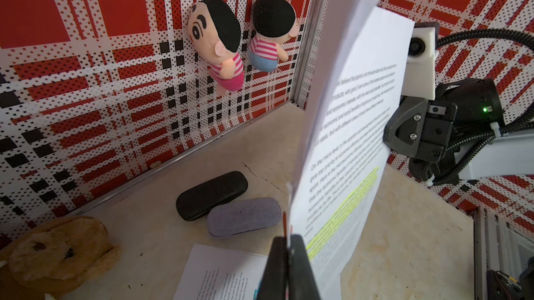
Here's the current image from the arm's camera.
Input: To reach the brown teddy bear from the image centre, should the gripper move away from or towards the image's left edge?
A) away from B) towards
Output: B
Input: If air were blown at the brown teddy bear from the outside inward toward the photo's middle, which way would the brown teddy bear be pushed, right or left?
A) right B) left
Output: A
